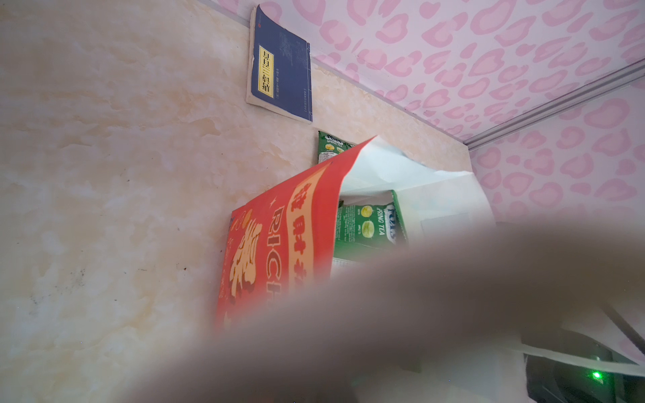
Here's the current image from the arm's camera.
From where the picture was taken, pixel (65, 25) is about 0.283 metres away.
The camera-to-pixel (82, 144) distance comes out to 0.265 metres.
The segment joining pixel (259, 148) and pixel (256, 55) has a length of 0.156 metres.
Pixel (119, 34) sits 0.313 metres from the camera.
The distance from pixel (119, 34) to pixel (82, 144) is 0.163 metres.
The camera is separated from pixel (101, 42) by 0.299 metres.
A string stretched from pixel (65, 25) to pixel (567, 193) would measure 1.092 metres.
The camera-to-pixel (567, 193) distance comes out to 0.626 metres.
